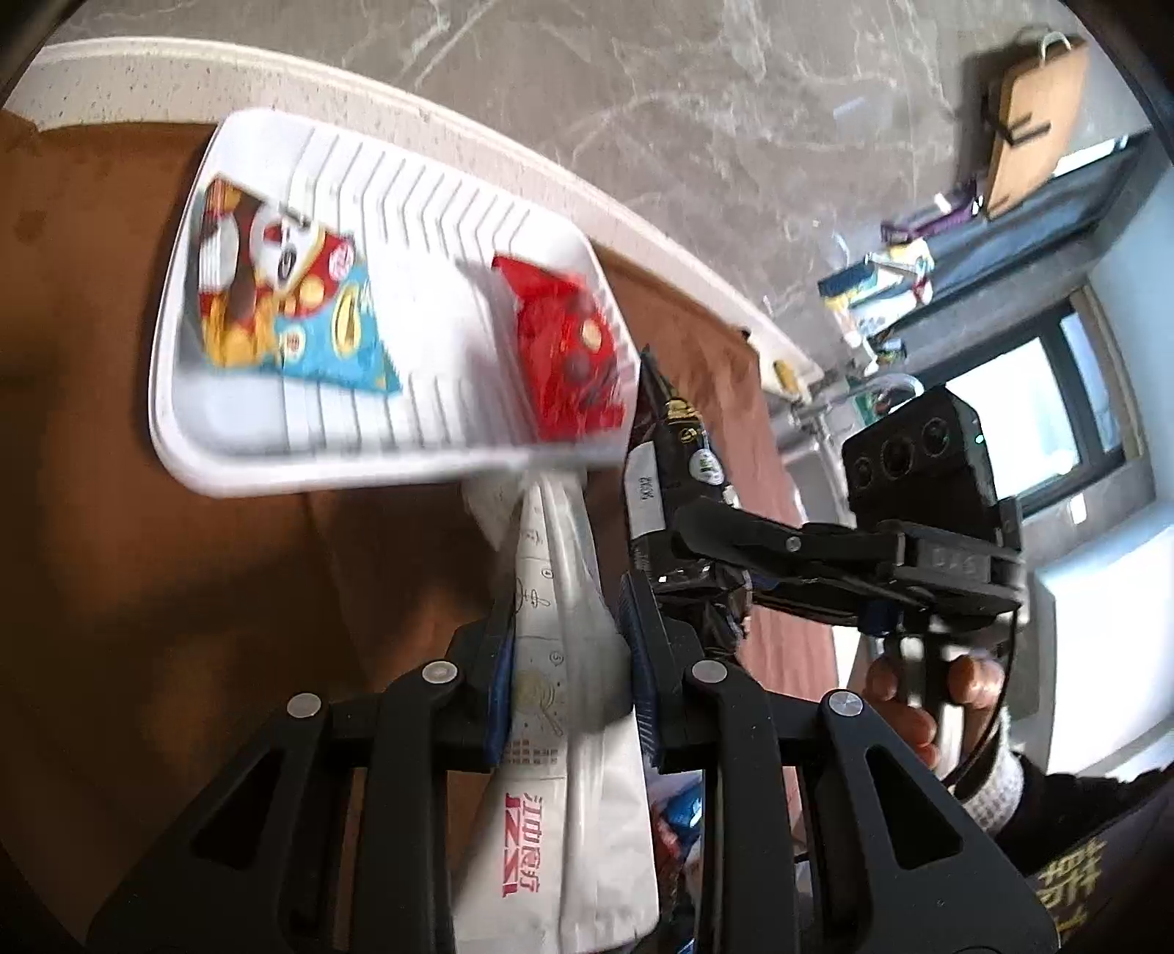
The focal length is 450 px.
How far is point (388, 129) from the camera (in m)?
0.226
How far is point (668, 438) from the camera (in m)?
0.186
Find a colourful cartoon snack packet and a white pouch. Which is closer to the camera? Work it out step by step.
Colourful cartoon snack packet: at (564, 336), depth ≈ 26.1 cm
White pouch: at (585, 697), depth ≈ 9.0 cm
Depths: 9.0 < 26.1
Answer: white pouch
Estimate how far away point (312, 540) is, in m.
0.168
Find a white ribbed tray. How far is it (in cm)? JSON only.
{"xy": [230, 432], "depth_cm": 14.1}
